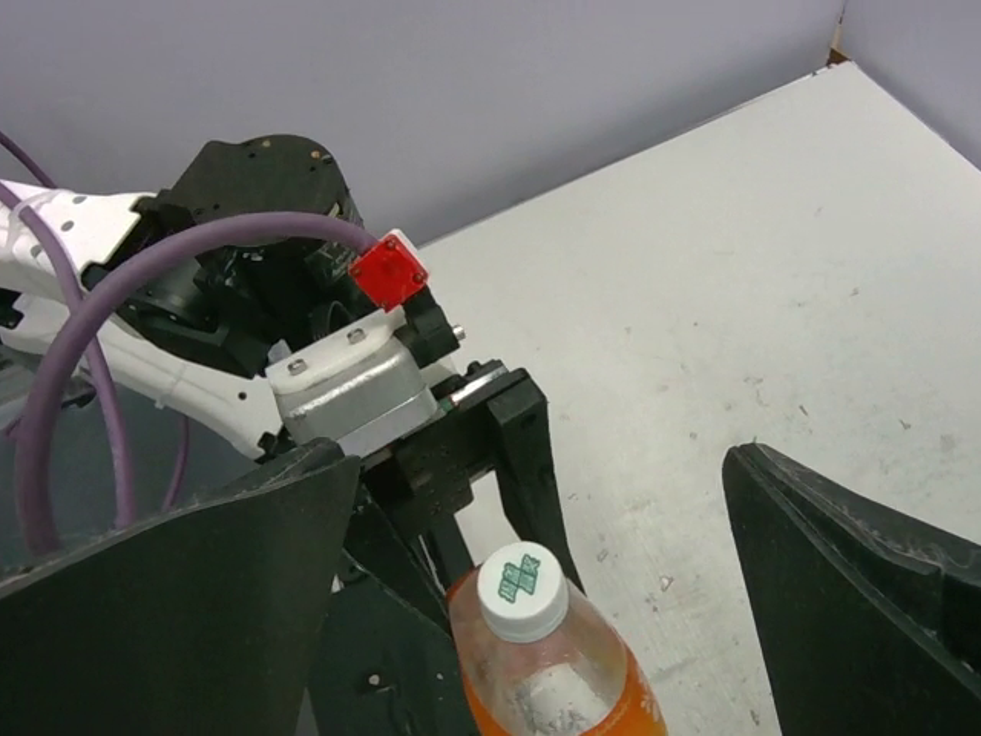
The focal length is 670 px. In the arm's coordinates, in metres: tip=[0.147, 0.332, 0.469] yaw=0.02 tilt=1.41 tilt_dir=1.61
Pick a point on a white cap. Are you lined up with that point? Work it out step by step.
White cap: pixel (520, 575)
Going straight down, the gripper lands at: (617, 675)
Offset right in the picture ≈ -0.019 m
Offset up in the picture ≈ -0.006 m (measured parallel to the ground, though from here the point appears above the landing spot)
Picture right, in the arm's axes = (cos(yaw), sin(yaw)) = (cos(0.02), sin(0.02)) = (1.000, 0.020)
Picture up, in the arm's axes = (-sin(yaw), cos(yaw)) = (-0.020, 1.000)
Move = offset right * picture right + offset up * picture up = -0.019 * (1.000, 0.020) + (-0.006) * (-0.020, 1.000) = (-0.019, -0.006) m
Goal = tip + move = (0.147, 0.332) + (-0.019, -0.006) = (0.128, 0.326) m
Distance to move = sqrt((-0.019)^2 + (-0.006)^2) = 0.01992 m
Lined up (within 0.02 m)? 0.01992 < 0.02, so yes
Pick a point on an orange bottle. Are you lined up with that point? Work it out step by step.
Orange bottle: pixel (552, 678)
Going straight down, the gripper lands at: (617, 675)
Offset right in the picture ≈ -0.011 m
Offset up in the picture ≈ -0.036 m
Picture right, in the arm's axes = (cos(yaw), sin(yaw)) = (cos(0.02), sin(0.02)) = (1.000, 0.020)
Picture up, in the arm's axes = (-sin(yaw), cos(yaw)) = (-0.020, 1.000)
Move = offset right * picture right + offset up * picture up = -0.011 * (1.000, 0.020) + (-0.036) * (-0.020, 1.000) = (-0.010, -0.036) m
Goal = tip + move = (0.147, 0.332) + (-0.010, -0.036) = (0.137, 0.296) m
Distance to move = sqrt((-0.010)^2 + (-0.036)^2) = 0.037 m
Lined up (within 0.02 m)? 0.037 >= 0.02, so no
